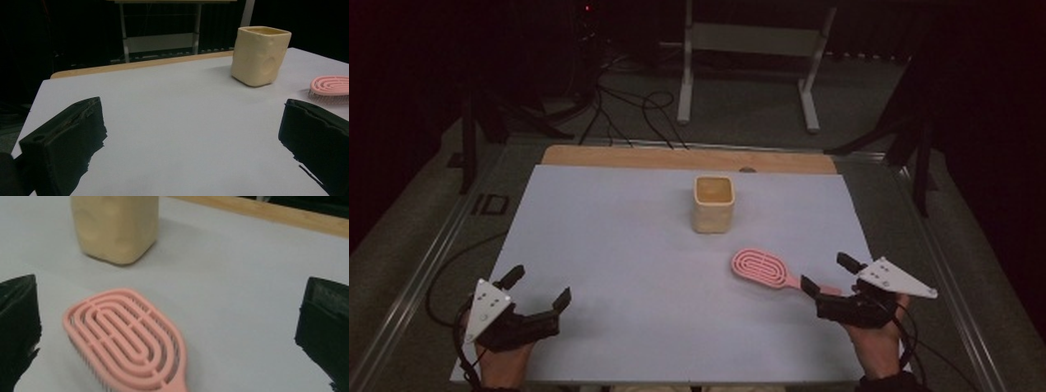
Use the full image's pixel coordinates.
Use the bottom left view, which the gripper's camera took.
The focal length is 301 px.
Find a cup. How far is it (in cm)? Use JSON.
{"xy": [113, 202], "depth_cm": 29.7}
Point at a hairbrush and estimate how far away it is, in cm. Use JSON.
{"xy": [131, 348], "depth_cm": 22.7}
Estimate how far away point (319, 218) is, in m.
0.465
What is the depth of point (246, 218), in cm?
43.2
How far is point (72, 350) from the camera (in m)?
0.266
